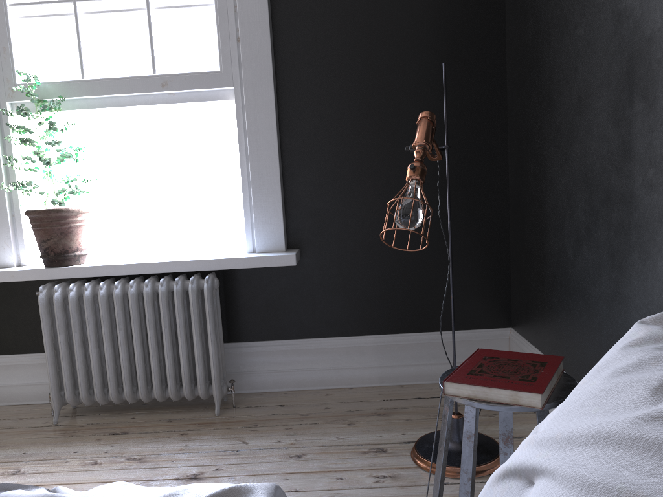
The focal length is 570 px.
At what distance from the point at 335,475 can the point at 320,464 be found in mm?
128

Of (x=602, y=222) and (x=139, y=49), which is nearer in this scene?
(x=602, y=222)

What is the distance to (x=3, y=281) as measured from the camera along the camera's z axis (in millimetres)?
3368

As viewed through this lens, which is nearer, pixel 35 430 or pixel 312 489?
pixel 312 489

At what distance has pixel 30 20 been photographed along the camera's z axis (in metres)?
3.38

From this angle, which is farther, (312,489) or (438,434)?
(438,434)

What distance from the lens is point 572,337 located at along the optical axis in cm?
267

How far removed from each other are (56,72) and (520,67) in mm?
2696

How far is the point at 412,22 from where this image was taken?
11.2 feet

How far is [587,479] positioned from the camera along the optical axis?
2.53ft

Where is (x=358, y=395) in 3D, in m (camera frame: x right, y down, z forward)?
(0.17, 0.83, 3.54)

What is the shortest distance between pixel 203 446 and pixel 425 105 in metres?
2.32

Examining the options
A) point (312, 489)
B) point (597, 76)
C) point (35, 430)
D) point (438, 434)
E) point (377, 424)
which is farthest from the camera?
point (35, 430)

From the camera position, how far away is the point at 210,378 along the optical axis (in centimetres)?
352

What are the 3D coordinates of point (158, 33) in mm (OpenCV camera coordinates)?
(-1015, -1334, 3377)

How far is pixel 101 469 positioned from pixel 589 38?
290cm

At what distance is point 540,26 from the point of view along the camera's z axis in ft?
9.36

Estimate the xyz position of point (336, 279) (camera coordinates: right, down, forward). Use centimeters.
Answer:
(3, 13, 363)

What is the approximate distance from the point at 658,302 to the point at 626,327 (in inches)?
10.0

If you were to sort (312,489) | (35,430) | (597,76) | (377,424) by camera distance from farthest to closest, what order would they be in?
(35,430) > (377,424) > (312,489) > (597,76)

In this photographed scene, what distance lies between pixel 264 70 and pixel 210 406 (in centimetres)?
204

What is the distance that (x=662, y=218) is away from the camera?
6.10 feet

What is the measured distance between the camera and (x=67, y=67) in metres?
3.41
